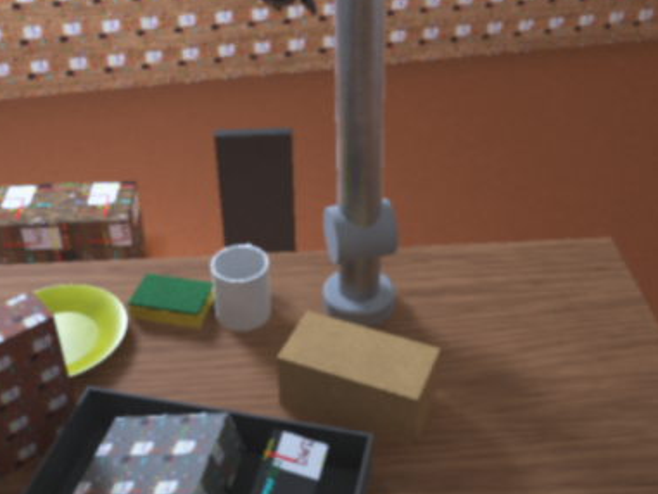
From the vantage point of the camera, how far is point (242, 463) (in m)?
1.150

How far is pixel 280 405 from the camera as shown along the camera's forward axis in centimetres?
122.9

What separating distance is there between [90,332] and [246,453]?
34.1cm

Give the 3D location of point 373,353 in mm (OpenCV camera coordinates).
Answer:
(61, 143, 1176)

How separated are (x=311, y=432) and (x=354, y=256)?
11.01 inches

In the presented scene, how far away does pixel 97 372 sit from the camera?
1283 mm

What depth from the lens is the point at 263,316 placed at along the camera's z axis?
1351mm

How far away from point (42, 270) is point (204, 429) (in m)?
0.545

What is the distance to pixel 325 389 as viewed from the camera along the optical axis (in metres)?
1.170

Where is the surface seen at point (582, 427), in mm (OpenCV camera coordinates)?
(348, 247, 1193)

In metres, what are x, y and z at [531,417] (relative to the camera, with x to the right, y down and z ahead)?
(0.281, 0.235, 1.208)

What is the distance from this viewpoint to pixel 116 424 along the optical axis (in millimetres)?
1125

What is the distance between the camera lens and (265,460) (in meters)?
1.022

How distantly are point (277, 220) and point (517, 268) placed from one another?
1.355 metres

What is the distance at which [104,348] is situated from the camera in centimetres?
130.1

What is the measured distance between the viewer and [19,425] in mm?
1116
